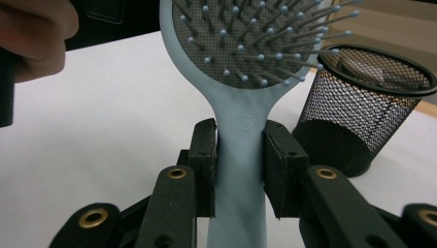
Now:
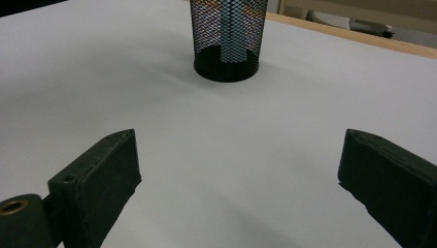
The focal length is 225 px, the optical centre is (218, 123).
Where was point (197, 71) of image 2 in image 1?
hidden
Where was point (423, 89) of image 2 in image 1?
out of view
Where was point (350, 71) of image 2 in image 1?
out of view
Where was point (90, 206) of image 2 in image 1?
on the gripper
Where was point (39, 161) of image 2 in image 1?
out of view
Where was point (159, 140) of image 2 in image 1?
out of view
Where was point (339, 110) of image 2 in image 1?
out of view
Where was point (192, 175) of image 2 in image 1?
out of view
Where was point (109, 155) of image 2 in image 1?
on the gripper
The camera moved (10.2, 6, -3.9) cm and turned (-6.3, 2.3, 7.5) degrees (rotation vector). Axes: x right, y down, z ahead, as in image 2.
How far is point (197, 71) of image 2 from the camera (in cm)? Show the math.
Same point in image 1: hidden, so can't triangulate
Depth by eye ≈ 27.7 cm
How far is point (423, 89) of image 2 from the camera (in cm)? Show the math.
Same point in image 1: out of view, so can't triangulate
Depth by eye ≈ 25.1 cm
